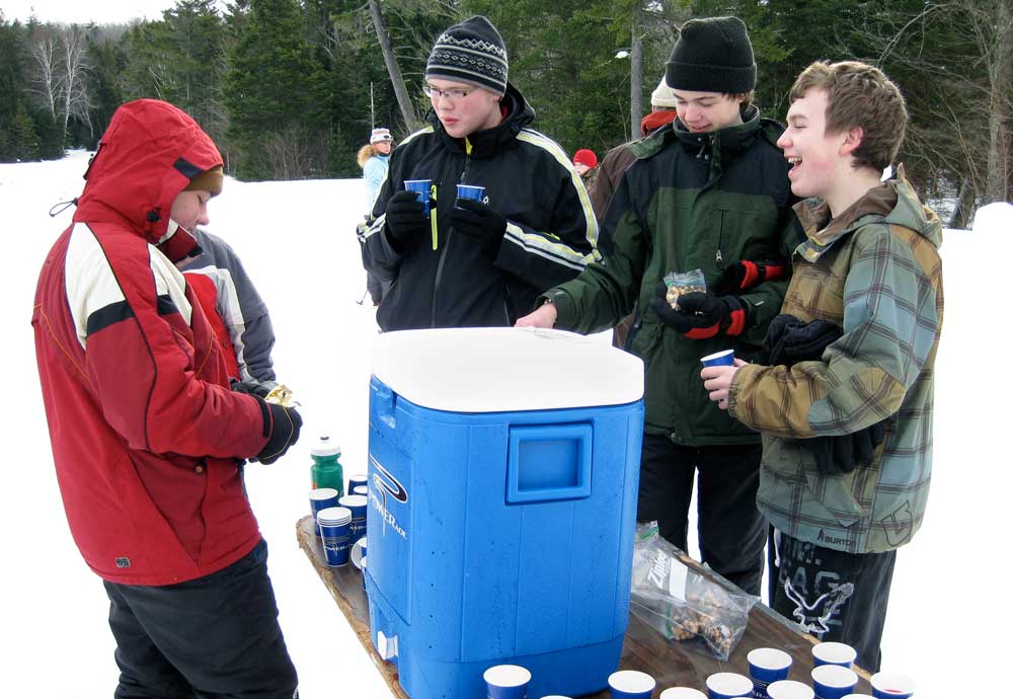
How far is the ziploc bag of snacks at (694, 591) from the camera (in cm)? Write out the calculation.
Opposite edges: (632, 555), (743, 634)
Actual size: about 25.8 cm
Size in pixels = sqrt((743 - 632)^2 + (634 - 555)^2) = 136 px
Focal length: about 800 px
Depth = focal length * actual size / size in pixels = 800 * 25.8 / 136 = 151.8 cm
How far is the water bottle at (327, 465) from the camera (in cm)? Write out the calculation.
Opposite edges: (327, 435), (327, 488)
Actual size: about 13.8 cm
Size in pixels = 488 - 435 = 53 px
Depth = focal length * actual size / size in pixels = 800 * 13.8 / 53 = 208.3 cm
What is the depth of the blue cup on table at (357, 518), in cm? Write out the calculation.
Opposite edges: (350, 494), (364, 536)
Actual size: about 10.2 cm
Size in pixels = sqrt((364 - 350)^2 + (536 - 494)^2) = 44 px
Depth = focal length * actual size / size in pixels = 800 * 10.2 / 44 = 185.5 cm
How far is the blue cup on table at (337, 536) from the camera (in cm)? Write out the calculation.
Opposite edges: (333, 506), (336, 567)
Actual size: about 13.5 cm
Size in pixels = sqrt((336 - 333)^2 + (567 - 506)^2) = 61 px
Depth = focal length * actual size / size in pixels = 800 * 13.5 / 61 = 177.0 cm
